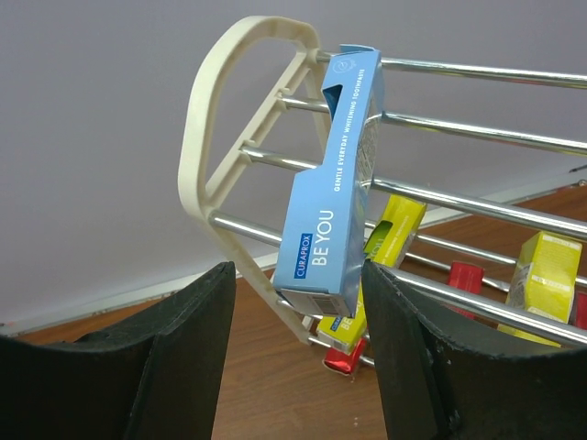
The camera's distance to the spot at <200, 365> comes out to 0.099 metres.
Out of the spot at <333, 99> and the spot at <480, 151>, the one further from the camera is the spot at <480, 151>.
The distance from the spot at <300, 277> to the spot at <480, 151> is 0.466 metres.
The camera sees the spot at <399, 203> at a depth of 0.361 metres.
